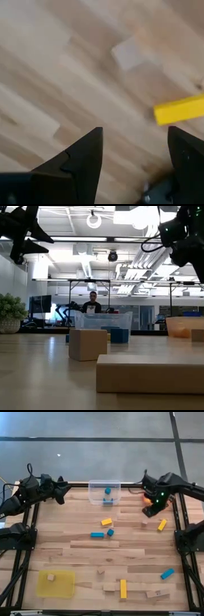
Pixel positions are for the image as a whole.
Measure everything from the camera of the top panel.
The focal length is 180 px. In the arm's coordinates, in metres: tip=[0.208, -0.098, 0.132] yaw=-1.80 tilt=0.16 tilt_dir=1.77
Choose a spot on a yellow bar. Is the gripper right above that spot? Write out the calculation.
Yellow bar: at (184, 108)
Where the gripper would land: (145, 71)
Offset right in the image ≈ 0.055 m
Offset up in the image ≈ -0.046 m
Image right, in the arm's axes = (cos(yaw), sin(yaw)) = (cos(-1.80), sin(-1.80)) = (-0.227, -0.974)
Image up, in the arm's axes = (-sin(yaw), cos(yaw)) = (0.974, -0.227)
Move = offset right × image right + offset up × image up = 0.055 × (-0.227, -0.974) + (-0.046) × (0.974, -0.227) = (-0.057, -0.043) m
Target = tip + move = (0.208, -0.098) + (-0.057, -0.043) = (0.151, -0.141) m
Length of the move = √((-0.057)² + (-0.043)²) = 0.071 m
Lined up (within 0.02 m)? 0.071 ≥ 0.02, so no
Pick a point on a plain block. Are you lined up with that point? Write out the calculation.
Plain block: at (129, 55)
Where the gripper would land: (145, 71)
Offset right in the image ≈ -0.020 m
Offset up in the image ≈ 0.020 m
Image right, in the arm's axes = (cos(yaw), sin(yaw)) = (cos(-1.80), sin(-1.80)) = (-0.227, -0.974)
Image up, in the arm's axes = (-sin(yaw), cos(yaw)) = (0.974, -0.227)
Move = offset right × image right + offset up × image up = -0.020 × (-0.227, -0.974) + 0.020 × (0.974, -0.227) = (0.024, 0.015) m
Target = tip + move = (0.208, -0.098) + (0.024, 0.015) = (0.232, -0.083) m
Length of the move = √(0.024² + 0.015²) = 0.028 m
Lined up (within 0.02 m)? 0.028 ≥ 0.02, so no
